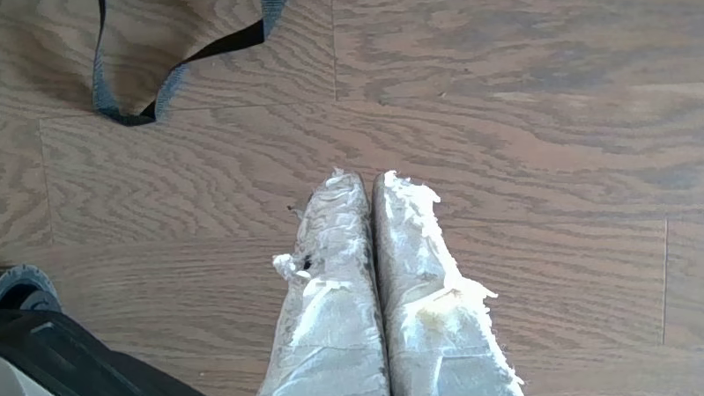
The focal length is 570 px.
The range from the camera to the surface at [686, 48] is 22.1 inches.
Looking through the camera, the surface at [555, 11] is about 22.0 inches away.
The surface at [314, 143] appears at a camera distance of 22.3 inches.
